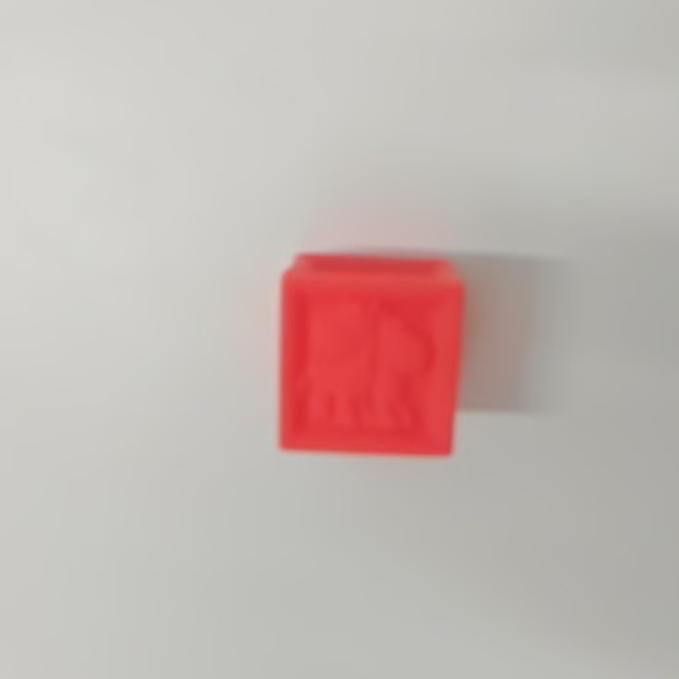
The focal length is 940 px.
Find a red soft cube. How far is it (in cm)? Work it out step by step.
Position in the image: (371, 325)
Endpoints: (283, 351), (459, 358)
Size in pixels = √((459 − 283)² + (358 − 351)²) = 176 px
Physical size ≈ 5.2 cm
Depth = focal length × physical size / size in pixels = 940 × 5.2 / 176 = 27.8 cm
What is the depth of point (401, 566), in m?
0.353
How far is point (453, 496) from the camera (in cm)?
34.5
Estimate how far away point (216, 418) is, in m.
0.336
